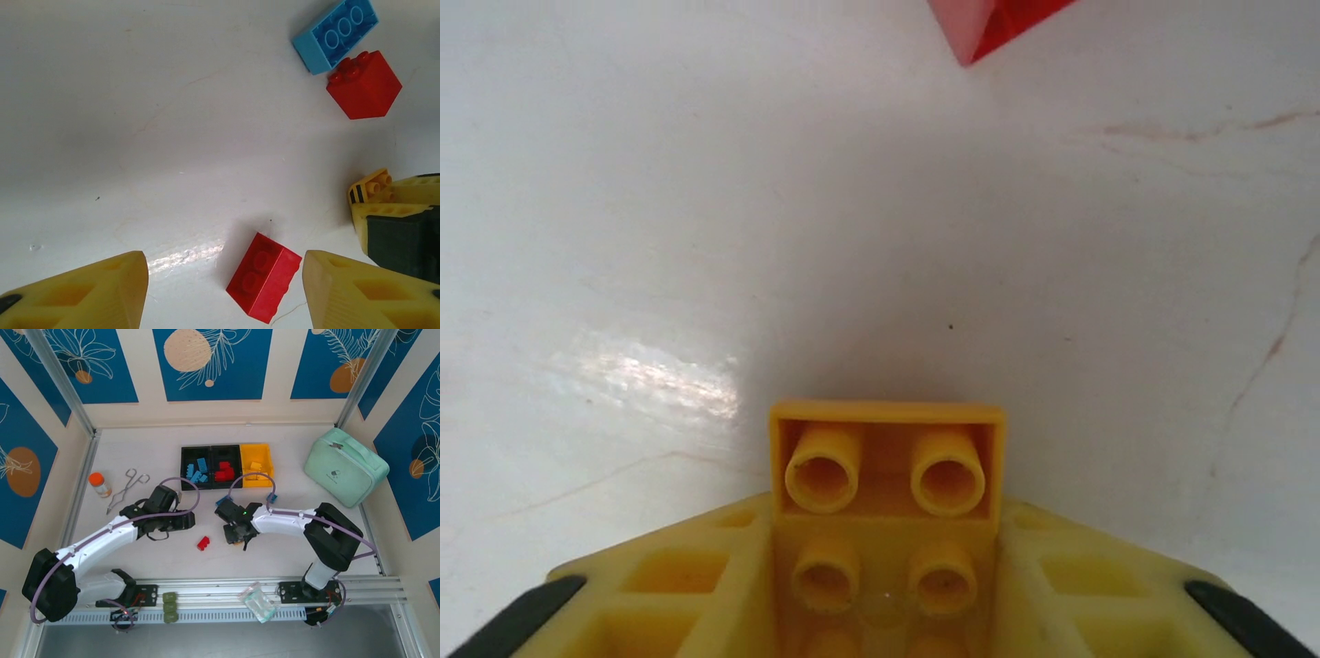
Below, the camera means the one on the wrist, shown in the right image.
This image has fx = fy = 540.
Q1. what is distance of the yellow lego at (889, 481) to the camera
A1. 7.8 centimeters

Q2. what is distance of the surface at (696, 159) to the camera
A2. 8.4 centimeters

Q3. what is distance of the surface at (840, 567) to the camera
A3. 7.2 centimeters

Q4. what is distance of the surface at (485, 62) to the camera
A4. 8.3 centimeters

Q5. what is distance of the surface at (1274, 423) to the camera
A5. 8.8 centimeters

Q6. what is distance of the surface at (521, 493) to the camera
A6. 10.3 centimeters

